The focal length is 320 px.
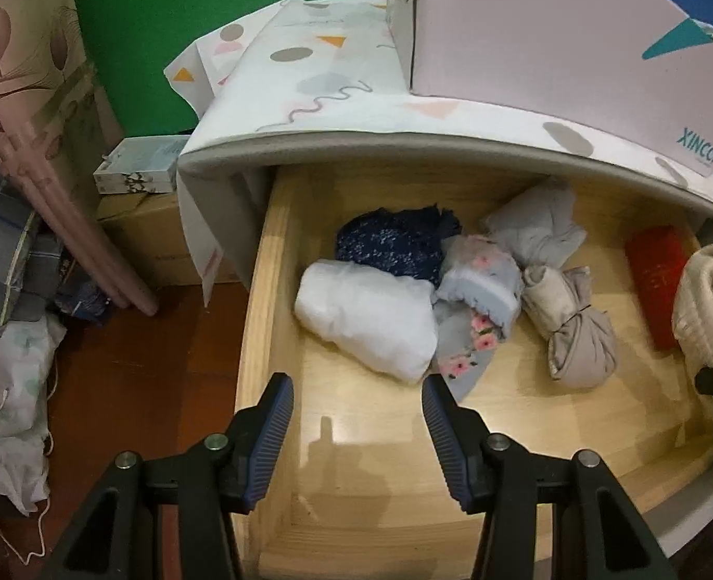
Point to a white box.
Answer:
[544,39]

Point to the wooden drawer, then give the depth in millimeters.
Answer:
[362, 456], 198 millimeters

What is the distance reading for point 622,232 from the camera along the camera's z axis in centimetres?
28.8

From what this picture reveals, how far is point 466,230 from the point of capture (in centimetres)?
28.2

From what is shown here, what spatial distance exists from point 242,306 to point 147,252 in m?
0.229

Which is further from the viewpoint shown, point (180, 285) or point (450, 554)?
point (180, 285)

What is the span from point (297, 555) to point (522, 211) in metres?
0.298

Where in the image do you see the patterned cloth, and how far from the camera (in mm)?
(320, 75), 168 mm

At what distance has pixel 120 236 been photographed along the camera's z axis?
0.478m

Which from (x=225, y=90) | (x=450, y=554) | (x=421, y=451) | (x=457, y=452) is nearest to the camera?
(x=457, y=452)

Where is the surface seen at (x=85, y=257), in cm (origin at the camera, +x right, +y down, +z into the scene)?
(-49.6, -6.0, 42.6)

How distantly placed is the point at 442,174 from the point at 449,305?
0.450ft

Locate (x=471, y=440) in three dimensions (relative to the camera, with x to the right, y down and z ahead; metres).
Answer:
(0.031, 0.041, 0.076)

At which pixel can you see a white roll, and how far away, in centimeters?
[367, 320], 19.7 centimeters

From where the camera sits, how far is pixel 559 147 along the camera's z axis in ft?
0.432

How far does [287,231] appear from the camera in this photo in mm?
204

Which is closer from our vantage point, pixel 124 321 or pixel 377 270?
pixel 377 270

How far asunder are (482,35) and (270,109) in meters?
0.123

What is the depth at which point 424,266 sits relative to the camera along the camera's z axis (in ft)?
0.766

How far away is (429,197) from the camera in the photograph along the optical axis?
11.70 inches

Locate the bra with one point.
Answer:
(711, 299)

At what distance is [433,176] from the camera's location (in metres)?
0.277
